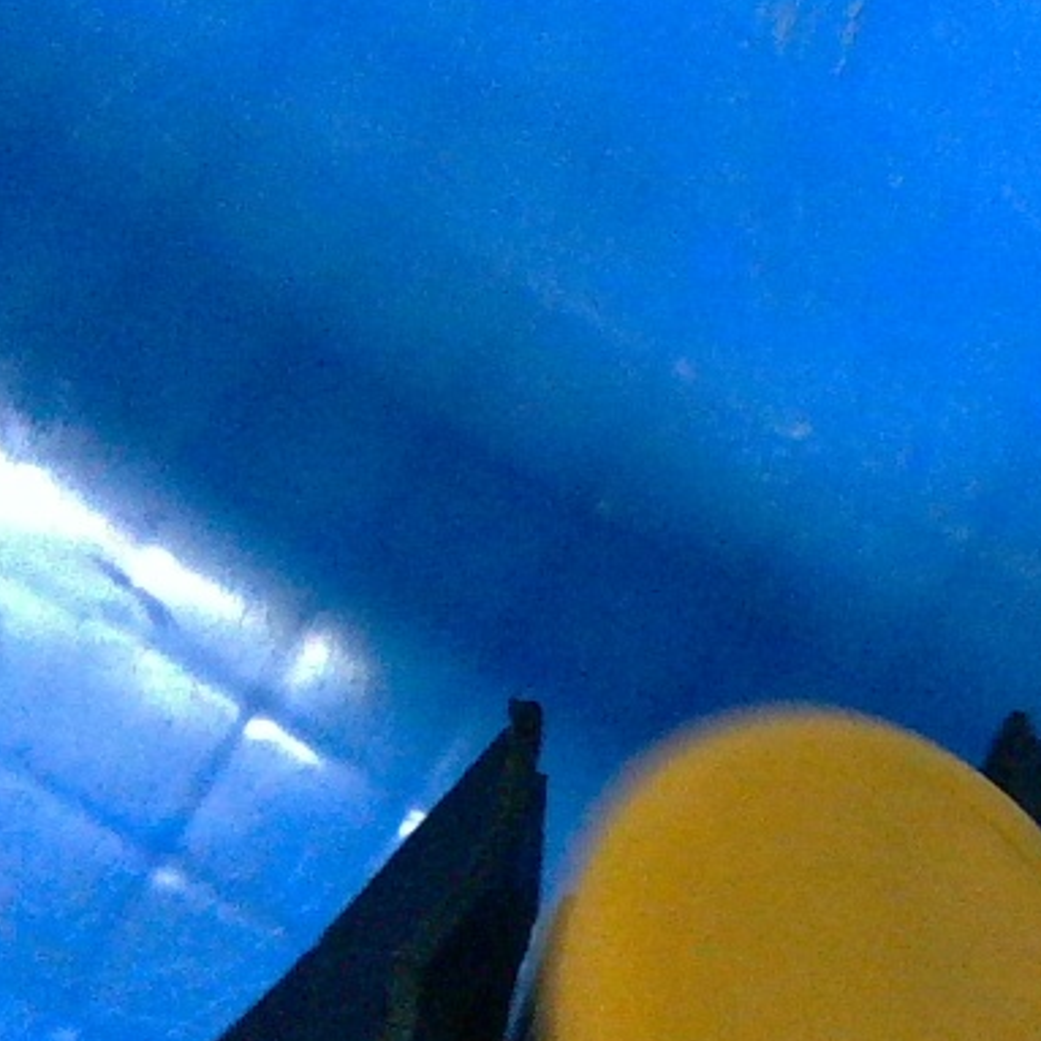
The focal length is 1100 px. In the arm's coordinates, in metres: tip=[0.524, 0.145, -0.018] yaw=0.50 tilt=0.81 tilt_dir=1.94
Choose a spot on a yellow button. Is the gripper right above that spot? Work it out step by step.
Yellow button: pixel (849, 952)
Spot straight below the gripper: (760, 760)
Error right in the image ~ -0.002 m
Error up in the image ~ -0.014 m
Image right, in the arm's axes = (cos(yaw), sin(yaw)) = (cos(0.50), sin(0.50)) = (0.878, 0.479)
Image up, in the arm's axes = (-sin(yaw), cos(yaw)) = (-0.479, 0.878)
Move = error right * image right + error up * image up = -0.002 * (0.878, 0.479) + (-0.014) * (-0.479, 0.878) = (0.005, -0.013) m
Goal = tip + move = (0.524, 0.145) + (0.005, -0.013) = (0.529, 0.132) m
Length of the move = sqrt(0.005**2 + (-0.013)**2) = 0.014 m
Lined up (within 0.02 m)? 0.014 < 0.02, so yes
